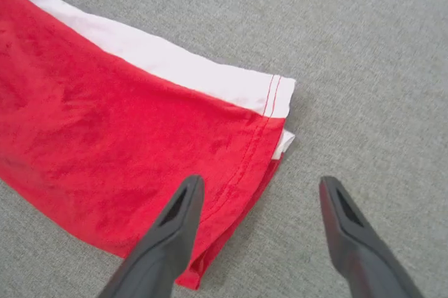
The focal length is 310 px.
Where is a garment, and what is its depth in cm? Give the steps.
Location: (93, 112)
Edges: (29, 201), (102, 18)
Span in pixels = √((102 - 29)² + (201 - 18)²) = 197 px
Physical span ≈ 14.9 cm
Distance = focal length × physical span / span in pixels = 310 × 14.9 / 197 = 23.4 cm
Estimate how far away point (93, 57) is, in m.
0.231
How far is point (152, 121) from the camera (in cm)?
22.1
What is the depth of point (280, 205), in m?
0.206
